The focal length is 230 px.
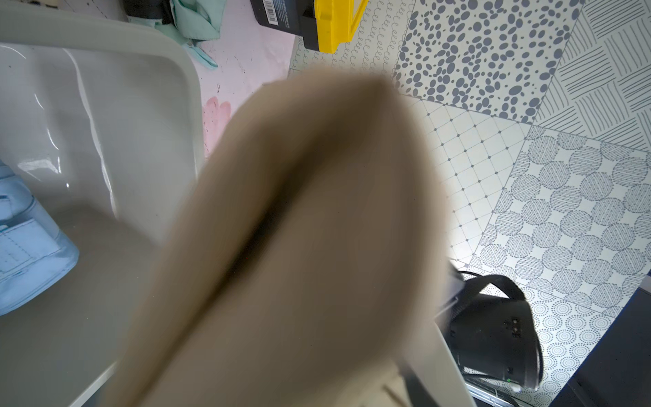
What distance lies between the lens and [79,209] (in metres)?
0.239

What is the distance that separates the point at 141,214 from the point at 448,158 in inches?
25.36

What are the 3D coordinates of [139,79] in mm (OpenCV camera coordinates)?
(-139, -87, 167)

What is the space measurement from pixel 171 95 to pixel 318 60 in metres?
0.577

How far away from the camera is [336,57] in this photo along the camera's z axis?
2.078 ft

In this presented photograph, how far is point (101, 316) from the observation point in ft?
0.642

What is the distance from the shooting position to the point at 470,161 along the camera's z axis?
59.6cm

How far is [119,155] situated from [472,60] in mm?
705

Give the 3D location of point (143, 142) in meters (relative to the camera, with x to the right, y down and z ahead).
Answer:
(-0.156, -0.049, 0.192)

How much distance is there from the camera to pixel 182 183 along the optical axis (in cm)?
20.1

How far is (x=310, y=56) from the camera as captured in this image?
0.650 meters

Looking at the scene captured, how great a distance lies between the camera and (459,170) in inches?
23.84

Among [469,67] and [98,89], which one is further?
[469,67]

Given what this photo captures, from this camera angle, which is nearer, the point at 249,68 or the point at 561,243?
the point at 249,68

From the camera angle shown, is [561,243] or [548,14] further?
[561,243]

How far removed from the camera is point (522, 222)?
1.936 ft

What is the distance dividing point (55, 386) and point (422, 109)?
717mm

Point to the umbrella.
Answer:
(298, 247)
